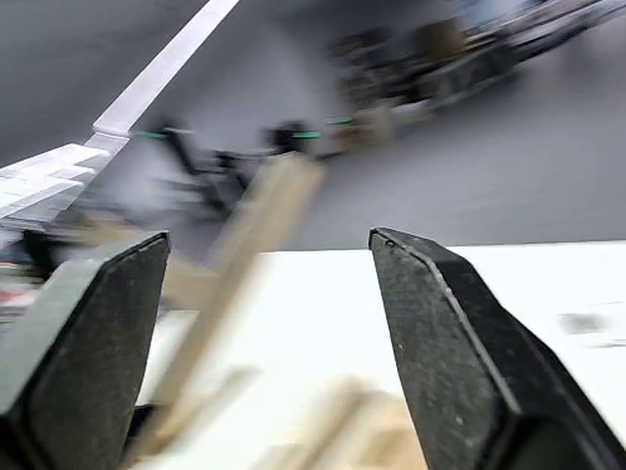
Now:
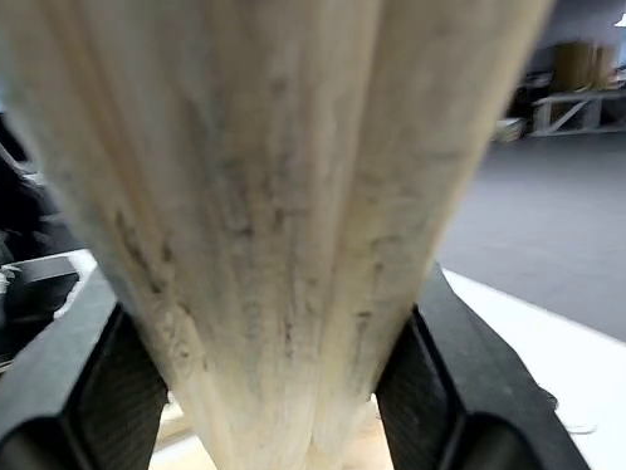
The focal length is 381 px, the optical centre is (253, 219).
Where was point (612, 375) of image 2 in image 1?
[624, 272]
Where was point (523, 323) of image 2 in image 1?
[521, 263]
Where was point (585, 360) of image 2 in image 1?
[593, 270]
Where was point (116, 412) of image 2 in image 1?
on the gripper
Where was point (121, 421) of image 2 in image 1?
on the gripper
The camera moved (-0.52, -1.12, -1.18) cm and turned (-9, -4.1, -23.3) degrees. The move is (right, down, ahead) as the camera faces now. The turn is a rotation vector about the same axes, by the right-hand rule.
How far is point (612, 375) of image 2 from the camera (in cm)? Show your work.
Match in image 1: (624, 272)
Lens distortion: small
Without the rotation = (624, 272) rotated by (9, 4.1, 23.3) degrees = (621, 367)
Parallax in x = 621 - 612 = 9 px, too small to triangulate
Depth: about 33.7 cm
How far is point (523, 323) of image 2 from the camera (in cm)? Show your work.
Match in image 1: (521, 263)
Lens distortion: small
Without the rotation = (521, 263) rotated by (9, 4.1, 23.3) degrees = (526, 316)
Parallax in y = 316 - 323 = -7 px, too small to triangulate
Depth: about 42.2 cm
